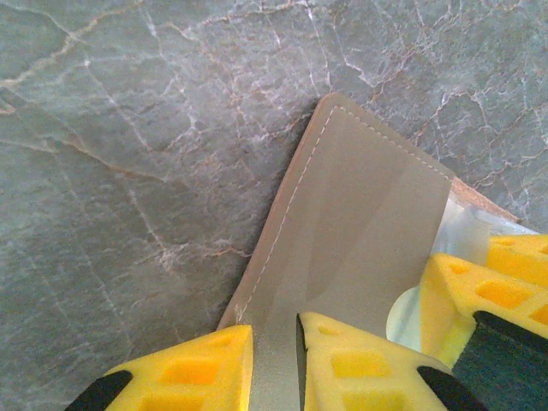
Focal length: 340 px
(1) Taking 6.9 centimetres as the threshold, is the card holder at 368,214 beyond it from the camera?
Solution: yes
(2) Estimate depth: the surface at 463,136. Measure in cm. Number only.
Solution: 12.2
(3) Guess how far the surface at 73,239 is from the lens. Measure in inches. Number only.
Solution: 3.1
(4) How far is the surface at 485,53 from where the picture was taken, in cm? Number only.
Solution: 11.9
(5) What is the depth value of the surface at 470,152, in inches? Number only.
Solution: 4.9
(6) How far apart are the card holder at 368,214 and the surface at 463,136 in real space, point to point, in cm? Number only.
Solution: 5.0
